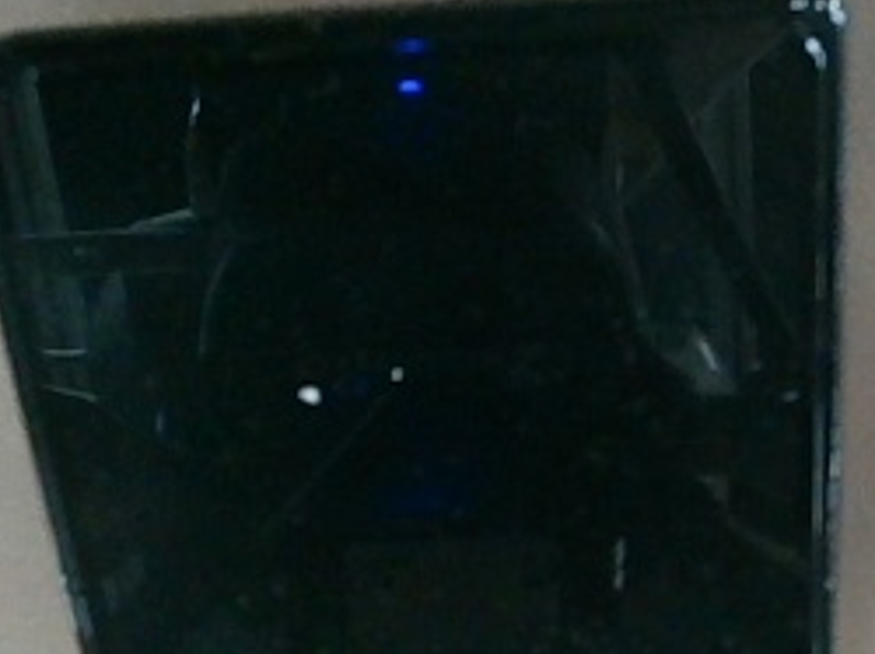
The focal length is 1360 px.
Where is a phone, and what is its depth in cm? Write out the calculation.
Location: (425, 323)
Edge pixels: (78, 624), (827, 624)
Size in the image = 827 - 78 = 749 px
Real size: about 6.7 cm
Distance = focal length * real size / size in the image = 1360 * 6.7 / 749 = 12.2 cm
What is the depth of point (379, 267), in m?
0.108
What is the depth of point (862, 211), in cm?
12.4
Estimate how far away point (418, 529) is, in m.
0.118
